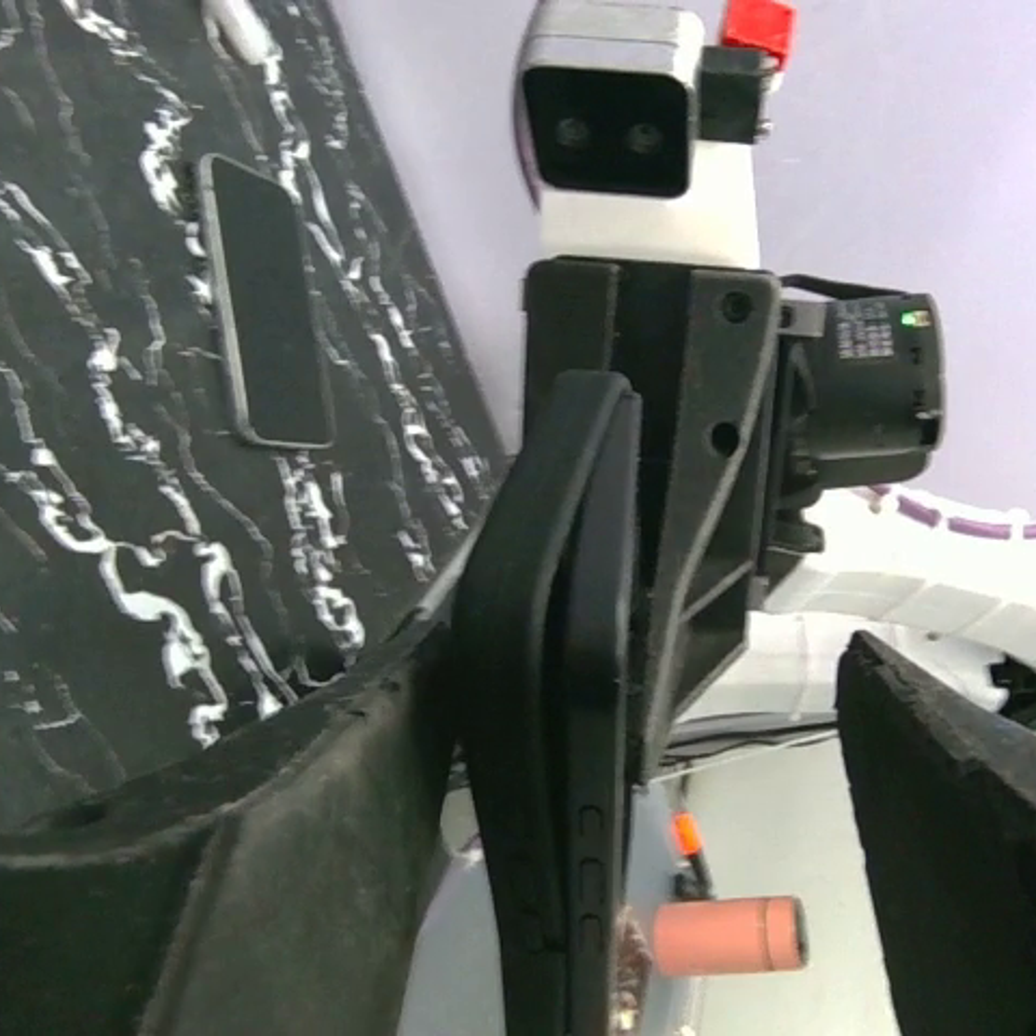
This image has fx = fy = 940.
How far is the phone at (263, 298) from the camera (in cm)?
49.5
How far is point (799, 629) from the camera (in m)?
0.503
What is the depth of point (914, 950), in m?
0.104
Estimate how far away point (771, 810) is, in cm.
119.5
